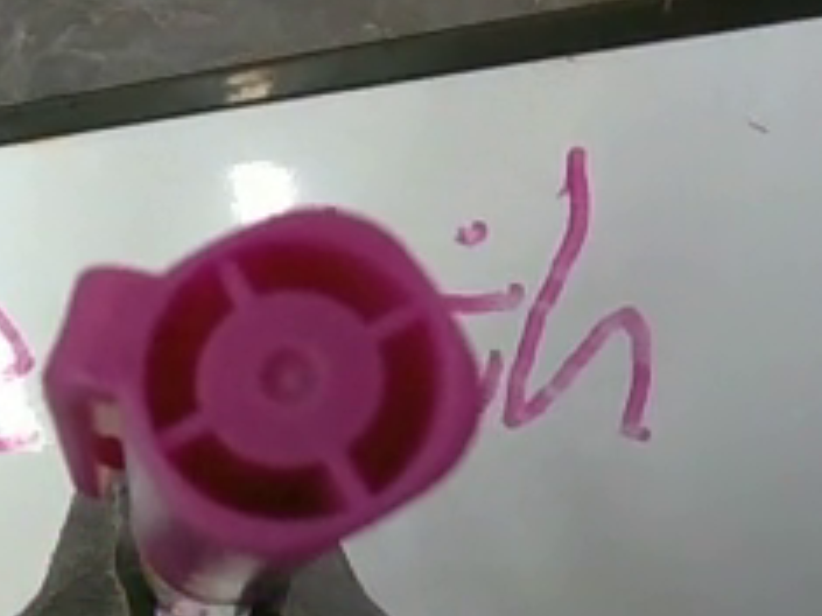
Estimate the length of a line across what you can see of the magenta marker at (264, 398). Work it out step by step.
True size ≈ 1.4 cm
Edges: (183, 263), (345, 533)
Apparent size = √((345 - 183)² + (533 - 263)²) = 315 px
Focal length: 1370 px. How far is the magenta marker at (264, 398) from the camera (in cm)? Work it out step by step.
Depth = focal length · true size / apparent size = 1370 · 1.4 / 315 = 6.1 cm
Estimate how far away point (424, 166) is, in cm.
17.5
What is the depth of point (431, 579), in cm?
18.7
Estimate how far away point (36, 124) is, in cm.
19.8
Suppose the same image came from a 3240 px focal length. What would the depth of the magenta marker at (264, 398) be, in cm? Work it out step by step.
Depth = focal length · true size / apparent size = 3240 · 1.4 / 315 = 14.4 cm
